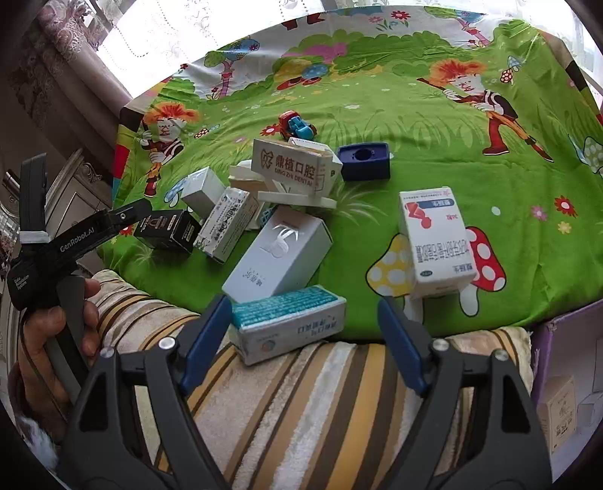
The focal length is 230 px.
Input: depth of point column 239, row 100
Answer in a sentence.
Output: I'd estimate 437 mm.
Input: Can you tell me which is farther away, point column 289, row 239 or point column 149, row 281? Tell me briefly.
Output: Farther: point column 149, row 281
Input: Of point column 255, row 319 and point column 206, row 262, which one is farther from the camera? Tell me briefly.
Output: Point column 206, row 262, by depth.
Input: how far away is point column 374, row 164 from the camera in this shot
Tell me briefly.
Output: Around 197 mm.
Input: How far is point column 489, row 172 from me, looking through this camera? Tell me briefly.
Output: About 173 mm.
